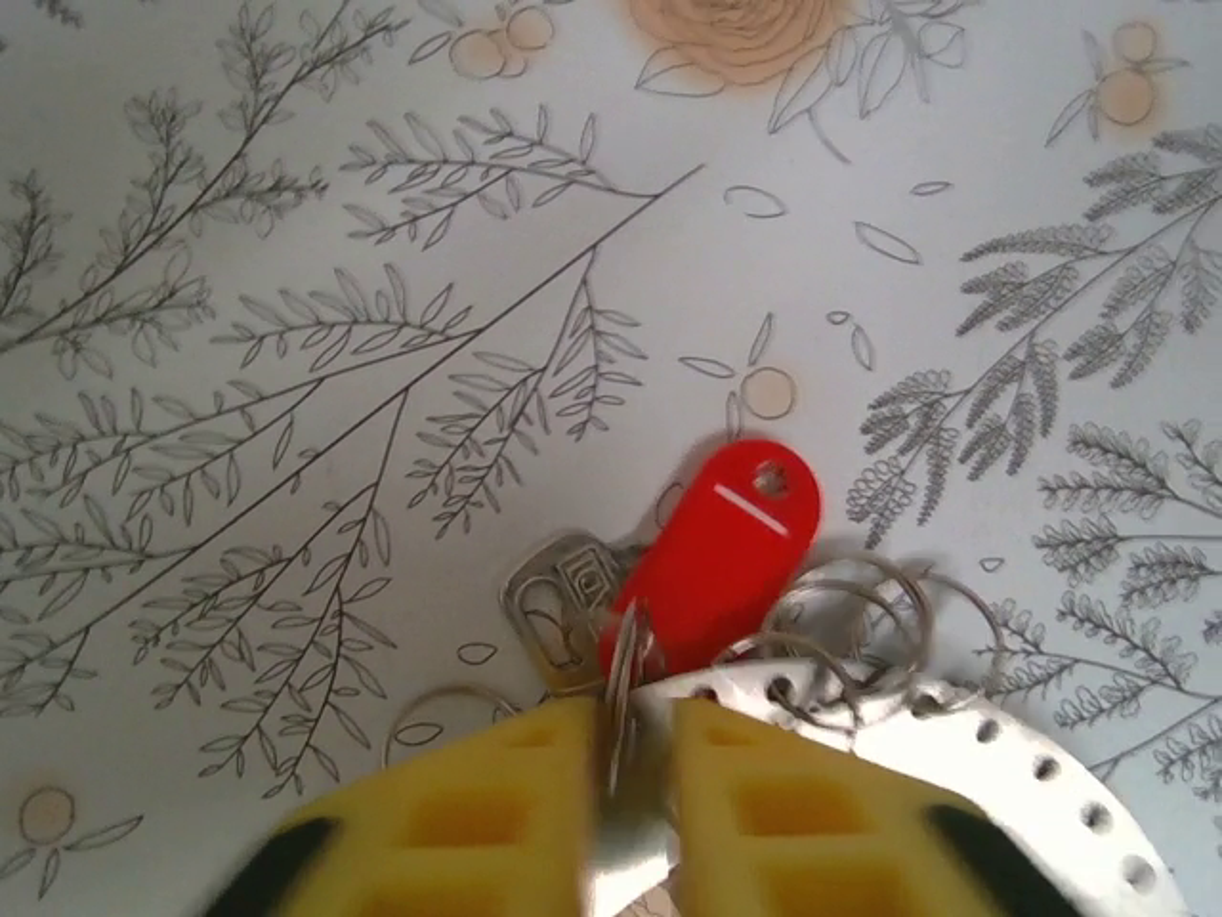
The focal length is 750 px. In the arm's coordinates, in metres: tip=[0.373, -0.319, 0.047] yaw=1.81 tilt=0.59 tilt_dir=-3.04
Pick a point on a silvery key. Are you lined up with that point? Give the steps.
Silvery key: pixel (558, 602)
Where the gripper would land: (619, 701)
Offset right in the image ≈ -0.009 m
Offset up in the image ≈ 0.015 m
Image right, in the arm's axes = (cos(yaw), sin(yaw)) = (cos(1.81), sin(1.81)) = (-0.237, 0.972)
Image up, in the arm's axes = (-sin(yaw), cos(yaw)) = (-0.972, -0.237)
Move = offset right · image right + offset up · image up = -0.009 · (-0.237, 0.972) + 0.015 · (-0.972, -0.237) = (-0.012, -0.012) m
New position = tip + move = (0.373, -0.319) + (-0.012, -0.012) = (0.361, -0.331) m
Distance to move = √((-0.012)² + (-0.012)²) = 0.017 m
Lined up (within 0.02 m)? 0.017 < 0.02, so yes
